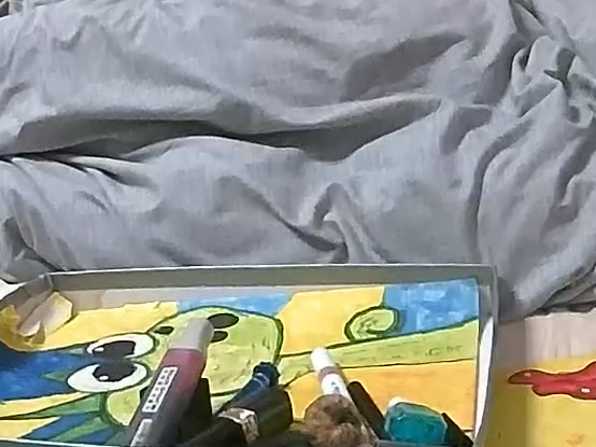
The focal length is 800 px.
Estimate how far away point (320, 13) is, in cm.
65.6
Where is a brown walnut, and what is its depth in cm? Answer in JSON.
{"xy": [334, 423], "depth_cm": 36.5}
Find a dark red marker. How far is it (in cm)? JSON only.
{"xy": [171, 387], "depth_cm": 40.5}
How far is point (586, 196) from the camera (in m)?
0.526
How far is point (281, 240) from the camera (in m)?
0.599
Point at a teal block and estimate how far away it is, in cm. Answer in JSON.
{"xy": [411, 424], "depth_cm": 37.3}
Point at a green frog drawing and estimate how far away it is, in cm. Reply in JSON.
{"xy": [96, 360], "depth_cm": 53.7}
